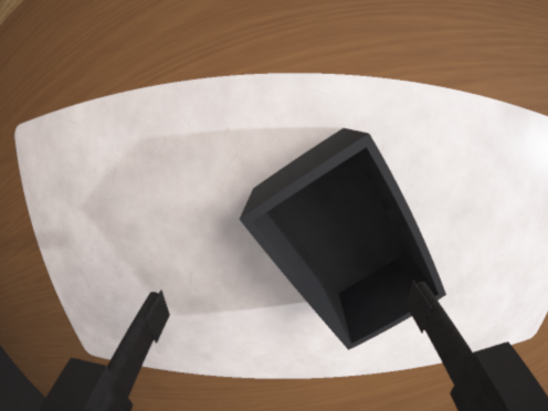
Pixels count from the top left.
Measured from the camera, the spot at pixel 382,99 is 18.2 centimeters away.
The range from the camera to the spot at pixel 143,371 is 29.0 centimeters.
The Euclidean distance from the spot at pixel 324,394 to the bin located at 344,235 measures 22.5 centimeters.
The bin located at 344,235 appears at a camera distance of 21.3 centimeters.
